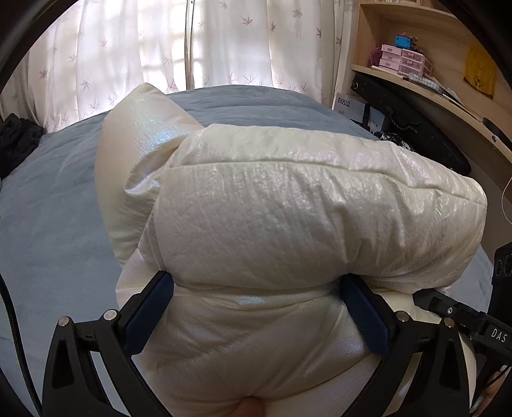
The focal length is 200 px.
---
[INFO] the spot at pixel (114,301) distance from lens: 0.147m
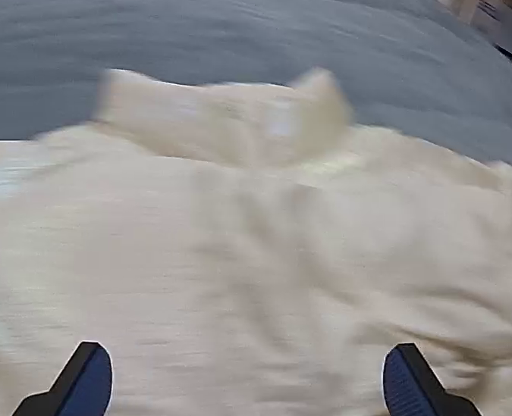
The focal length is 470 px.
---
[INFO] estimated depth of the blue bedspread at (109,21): 0.565m
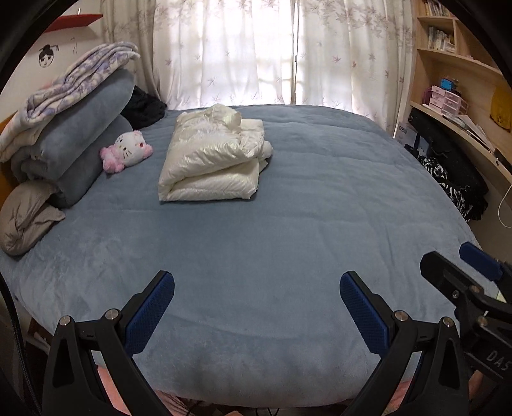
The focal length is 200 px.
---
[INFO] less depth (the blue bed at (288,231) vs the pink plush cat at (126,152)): the blue bed
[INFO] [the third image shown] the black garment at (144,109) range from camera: 1.019m
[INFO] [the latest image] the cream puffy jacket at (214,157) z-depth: 0.446m
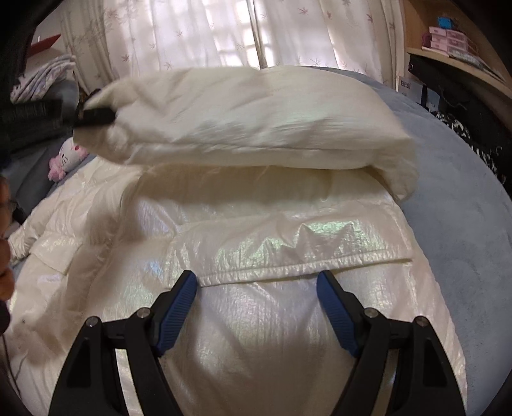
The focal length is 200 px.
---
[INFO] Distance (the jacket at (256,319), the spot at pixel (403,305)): 0.083m
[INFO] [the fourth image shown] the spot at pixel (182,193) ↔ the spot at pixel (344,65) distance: 1.288m
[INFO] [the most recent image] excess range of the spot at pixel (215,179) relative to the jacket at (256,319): 0.078m
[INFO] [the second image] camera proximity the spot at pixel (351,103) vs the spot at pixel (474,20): the spot at pixel (351,103)
